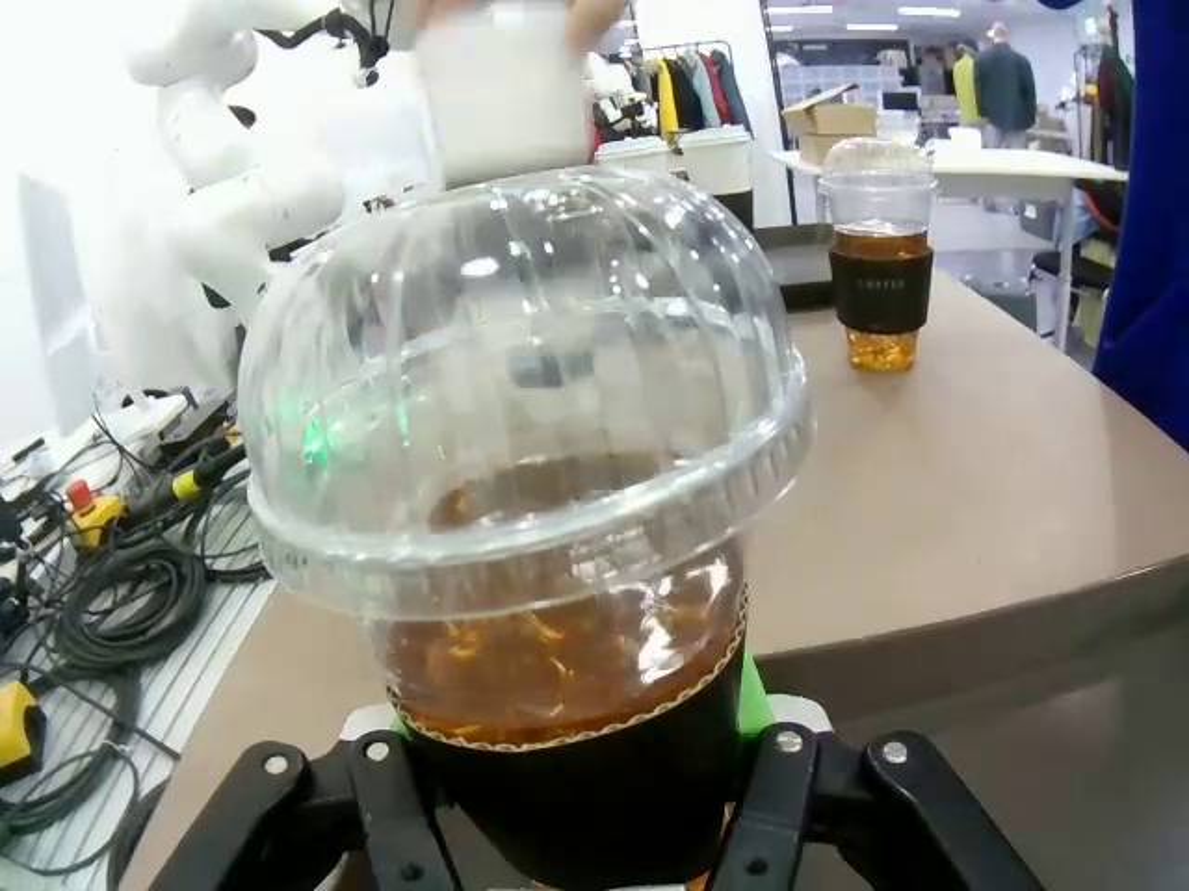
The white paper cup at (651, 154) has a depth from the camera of 735 mm.
